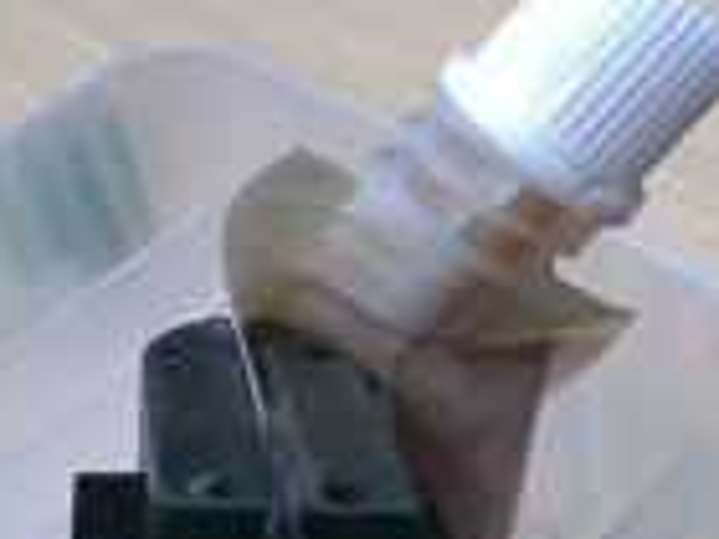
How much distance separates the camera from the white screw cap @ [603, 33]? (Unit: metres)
0.096 metres.

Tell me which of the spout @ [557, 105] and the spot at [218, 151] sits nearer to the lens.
The spout @ [557, 105], I think.

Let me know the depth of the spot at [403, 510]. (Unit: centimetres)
Depth: 7.8 centimetres.

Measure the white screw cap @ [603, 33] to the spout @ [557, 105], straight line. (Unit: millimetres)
6 millimetres or so.

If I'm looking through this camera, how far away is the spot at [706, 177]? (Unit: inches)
Somewhere near 14.4 inches.

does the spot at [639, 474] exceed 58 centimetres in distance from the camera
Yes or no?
no

